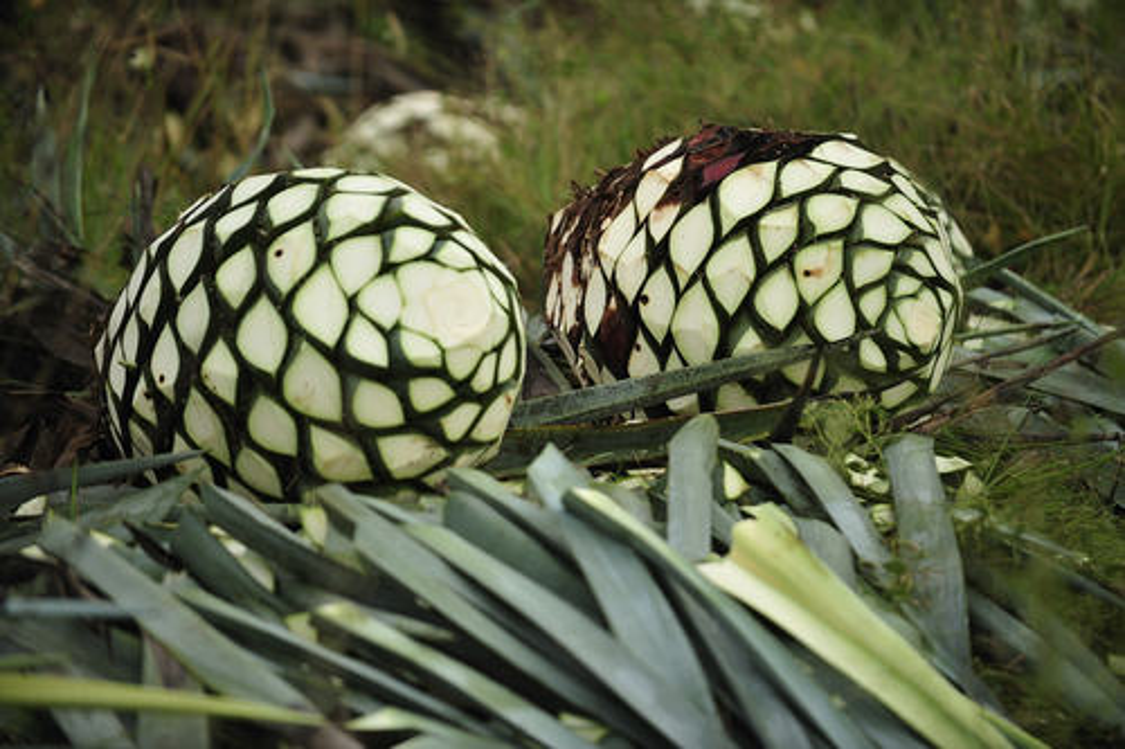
object width the dark-tipped agave heart seen at [316, 336]: 50 centimetres.
viewer distance to the dark-tipped agave heart seen at [316, 336]: 159 centimetres.
depth to the green agave leaf seen at [660, 385]: 176 centimetres.
